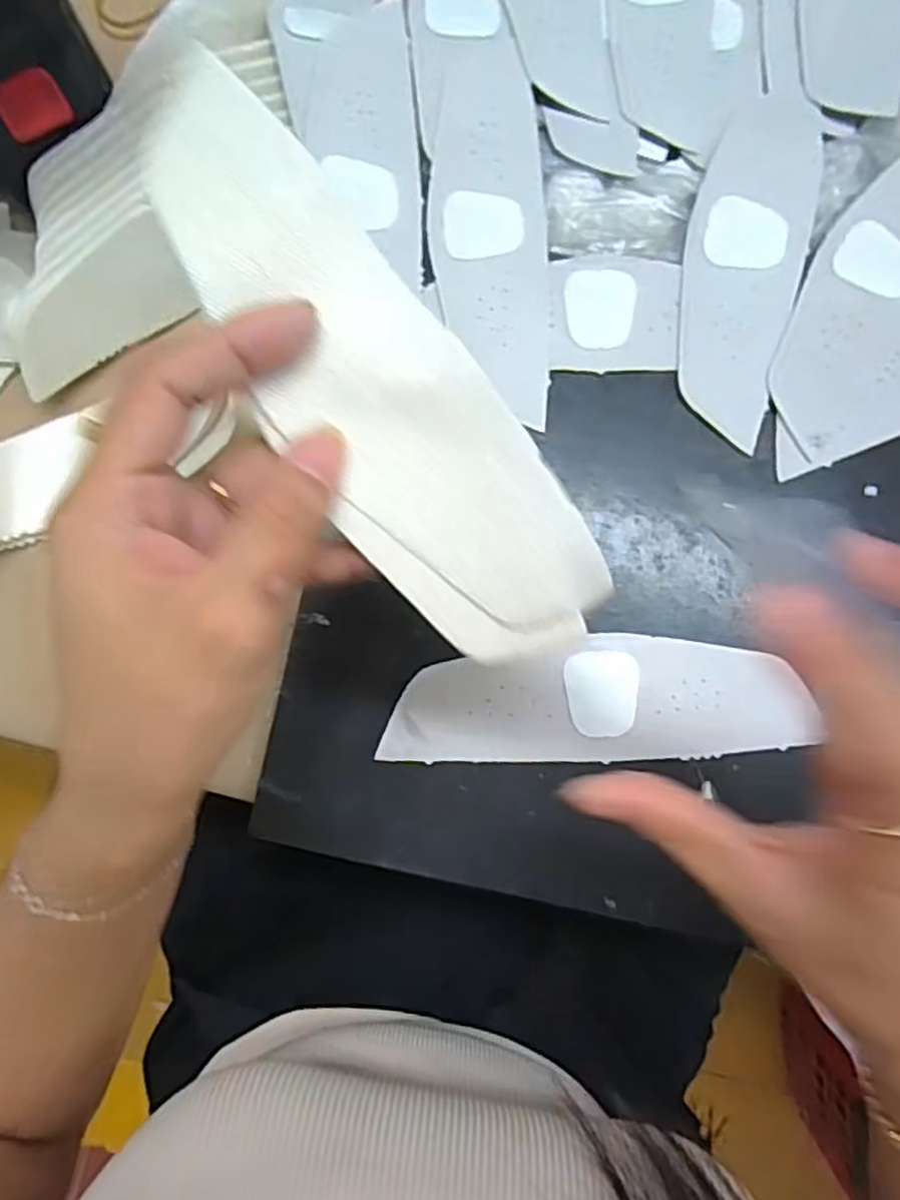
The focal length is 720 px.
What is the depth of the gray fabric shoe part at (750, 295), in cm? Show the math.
Endpoints: (782, 97), (702, 420)
Actual size ≈ 16.0 cm
Size in pixels = √((782 − 702)² + (420 − 97)²) = 333 px
Depth = focal length × actual size / size in pixels = 720 × 16.0 / 333 = 34.6 cm
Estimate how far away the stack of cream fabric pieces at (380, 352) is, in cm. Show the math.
Endpoints: (153, 125), (572, 642)
Actual size ≈ 18.4 cm
Size in pixels = √((572 − 153)² + (642 − 125)²) = 665 px
Depth = focal length × actual size / size in pixels = 720 × 18.4 / 665 = 19.9 cm
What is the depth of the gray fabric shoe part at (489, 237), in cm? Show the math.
Endpoints: (506, 41), (528, 428)
Actual size ≈ 18.9 cm
Size in pixels = √((528 − 506)² + (428 − 41)²) = 388 px
Depth = focal length × actual size / size in pixels = 720 × 18.9 / 388 = 35.1 cm
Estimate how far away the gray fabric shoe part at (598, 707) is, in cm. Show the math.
Endpoints: (390, 715), (820, 715)
Actual size ≈ 19.8 cm
Size in pixels = 820 − 390 = 430 px
Depth = focal length × actual size / size in pixels = 720 × 19.8 / 430 = 33.2 cm
